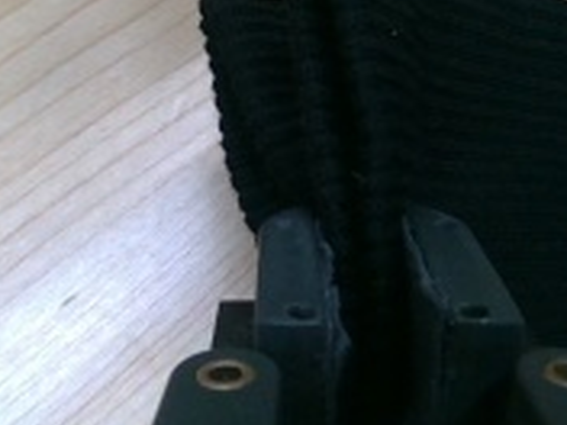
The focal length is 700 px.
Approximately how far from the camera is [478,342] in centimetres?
7.5

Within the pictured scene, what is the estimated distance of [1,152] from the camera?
0.15 meters

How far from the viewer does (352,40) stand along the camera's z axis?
9.7 cm

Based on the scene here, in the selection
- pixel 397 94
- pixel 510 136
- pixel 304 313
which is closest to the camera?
pixel 304 313

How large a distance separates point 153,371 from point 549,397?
9.6 cm

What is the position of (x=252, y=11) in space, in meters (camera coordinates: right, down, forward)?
(-0.005, -0.031, 0.109)

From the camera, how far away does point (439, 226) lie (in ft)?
0.31

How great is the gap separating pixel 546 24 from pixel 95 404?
128 millimetres

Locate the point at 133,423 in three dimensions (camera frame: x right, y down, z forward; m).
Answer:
(-0.031, 0.044, 0.144)

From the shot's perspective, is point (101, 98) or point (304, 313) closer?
point (304, 313)

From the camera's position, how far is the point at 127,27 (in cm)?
16.4

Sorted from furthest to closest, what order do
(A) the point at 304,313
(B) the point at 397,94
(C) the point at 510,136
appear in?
1. (C) the point at 510,136
2. (B) the point at 397,94
3. (A) the point at 304,313

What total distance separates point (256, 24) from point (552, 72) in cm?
8.0

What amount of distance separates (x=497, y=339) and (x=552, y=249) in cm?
8.1

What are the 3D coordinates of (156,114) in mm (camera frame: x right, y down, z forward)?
(-29, -22, 160)

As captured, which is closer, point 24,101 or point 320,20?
point 320,20

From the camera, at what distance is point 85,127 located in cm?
15.8

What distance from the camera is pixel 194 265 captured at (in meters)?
0.15

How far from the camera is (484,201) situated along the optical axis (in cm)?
14.1

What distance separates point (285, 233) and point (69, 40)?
3.73 inches

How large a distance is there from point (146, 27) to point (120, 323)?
0.227 ft

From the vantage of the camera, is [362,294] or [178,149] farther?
[178,149]

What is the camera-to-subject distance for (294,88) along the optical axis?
10.2 centimetres
